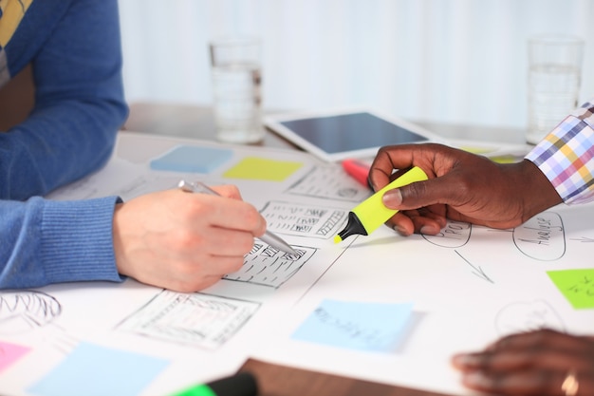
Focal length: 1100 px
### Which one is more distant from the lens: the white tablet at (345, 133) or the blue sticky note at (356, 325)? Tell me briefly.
The white tablet, I'd say.

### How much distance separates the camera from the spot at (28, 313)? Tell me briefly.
That's 894 millimetres.

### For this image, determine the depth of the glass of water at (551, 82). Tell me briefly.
Estimated at 1293 millimetres.

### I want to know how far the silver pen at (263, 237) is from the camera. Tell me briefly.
Depth: 961 millimetres.

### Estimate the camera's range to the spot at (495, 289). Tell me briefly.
Roughly 904 millimetres.

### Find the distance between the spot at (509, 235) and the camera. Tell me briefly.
Estimated at 1017 millimetres.

